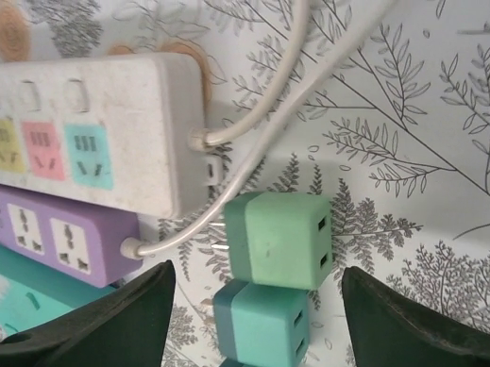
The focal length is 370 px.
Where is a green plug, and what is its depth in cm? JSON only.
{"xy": [278, 241], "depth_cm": 16.4}
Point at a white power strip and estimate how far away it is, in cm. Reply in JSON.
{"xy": [82, 132], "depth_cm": 19.8}
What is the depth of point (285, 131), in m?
0.174
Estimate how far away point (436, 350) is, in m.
0.068
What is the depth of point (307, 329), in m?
0.201
